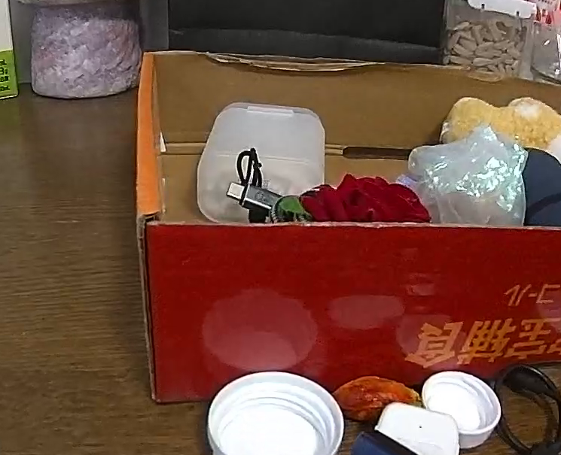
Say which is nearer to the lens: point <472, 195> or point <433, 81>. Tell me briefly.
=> Comparing point <472, 195> with point <433, 81>, the nearer to the camera is point <472, 195>.
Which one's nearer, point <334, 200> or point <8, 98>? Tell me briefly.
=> Looking at point <334, 200> and point <8, 98>, what sits nearer the lens is point <334, 200>.
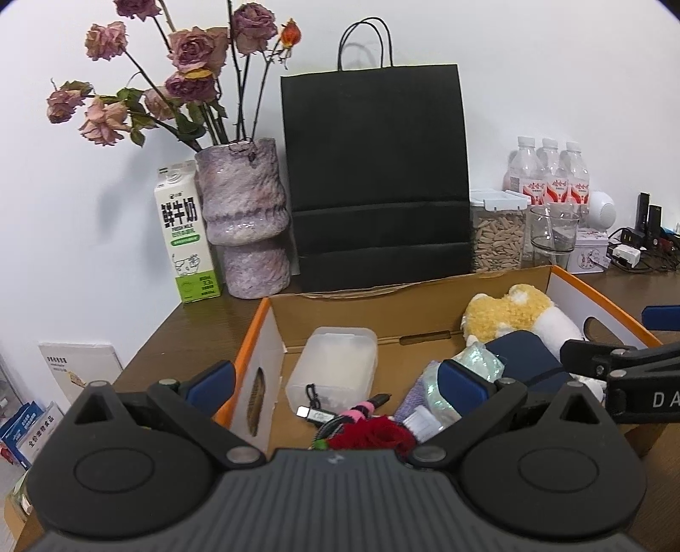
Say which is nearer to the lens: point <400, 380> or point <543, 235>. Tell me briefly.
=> Comparing point <400, 380> with point <543, 235>, the nearer to the camera is point <400, 380>.
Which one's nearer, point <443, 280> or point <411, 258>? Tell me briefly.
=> Looking at point <443, 280> and point <411, 258>, what sits nearer the lens is point <443, 280>.
